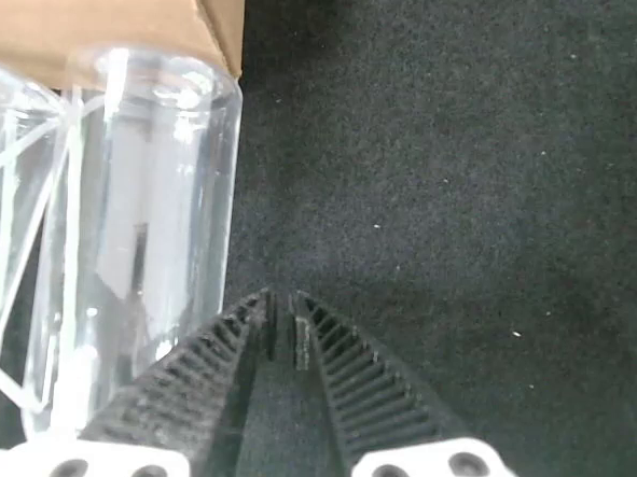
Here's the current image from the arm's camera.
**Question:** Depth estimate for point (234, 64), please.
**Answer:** 130 mm

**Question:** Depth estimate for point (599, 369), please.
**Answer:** 135 mm

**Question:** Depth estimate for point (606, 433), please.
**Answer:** 135 mm

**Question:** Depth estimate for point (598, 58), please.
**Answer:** 136 mm

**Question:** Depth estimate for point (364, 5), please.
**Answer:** 139 mm

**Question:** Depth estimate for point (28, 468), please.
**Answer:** 72 mm

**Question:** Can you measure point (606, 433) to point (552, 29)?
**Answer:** 112 mm

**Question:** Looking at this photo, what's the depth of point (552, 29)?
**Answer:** 137 mm

